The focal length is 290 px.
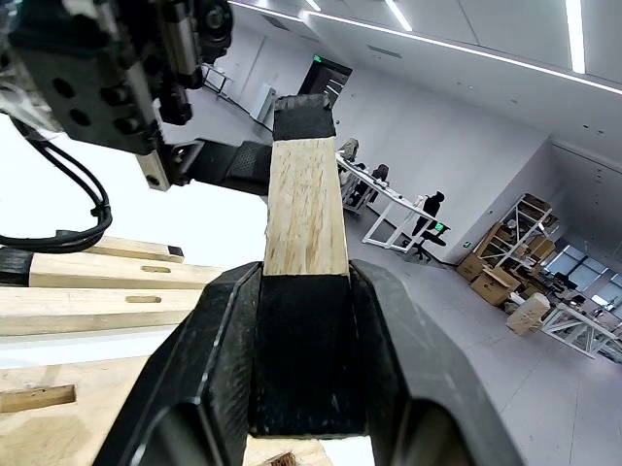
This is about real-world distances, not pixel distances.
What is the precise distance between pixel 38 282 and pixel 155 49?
10.00 inches

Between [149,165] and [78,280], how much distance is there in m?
0.209

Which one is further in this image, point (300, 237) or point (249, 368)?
point (300, 237)

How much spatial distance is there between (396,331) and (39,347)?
0.940 ft

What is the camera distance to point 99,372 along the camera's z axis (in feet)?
0.691

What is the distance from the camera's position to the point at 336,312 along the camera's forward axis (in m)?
0.091

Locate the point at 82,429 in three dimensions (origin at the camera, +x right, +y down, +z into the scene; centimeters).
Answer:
(-13.7, 10.8, 17.7)

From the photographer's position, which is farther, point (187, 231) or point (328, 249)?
point (187, 231)

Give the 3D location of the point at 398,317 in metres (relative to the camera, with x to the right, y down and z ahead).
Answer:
(0.020, 0.014, 0.064)

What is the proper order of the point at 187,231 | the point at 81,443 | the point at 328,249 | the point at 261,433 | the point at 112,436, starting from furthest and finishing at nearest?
1. the point at 187,231
2. the point at 81,443
3. the point at 328,249
4. the point at 261,433
5. the point at 112,436

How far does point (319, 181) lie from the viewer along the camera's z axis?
0.405 ft

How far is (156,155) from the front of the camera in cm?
13.1

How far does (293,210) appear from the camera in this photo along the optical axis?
0.379 ft

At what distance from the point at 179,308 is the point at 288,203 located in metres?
0.241

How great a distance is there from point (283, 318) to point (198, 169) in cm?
9.8

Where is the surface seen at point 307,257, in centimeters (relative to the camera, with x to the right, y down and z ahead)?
(0.0, 0.2, 10.3)

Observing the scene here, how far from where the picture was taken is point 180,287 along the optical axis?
1.087ft

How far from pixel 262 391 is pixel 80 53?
0.110 m

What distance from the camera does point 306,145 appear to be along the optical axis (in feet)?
0.442

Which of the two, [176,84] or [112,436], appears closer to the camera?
[112,436]

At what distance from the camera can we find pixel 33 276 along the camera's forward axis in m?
0.256

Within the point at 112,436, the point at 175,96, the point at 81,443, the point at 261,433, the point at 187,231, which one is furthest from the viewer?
the point at 187,231

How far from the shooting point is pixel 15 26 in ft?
0.266
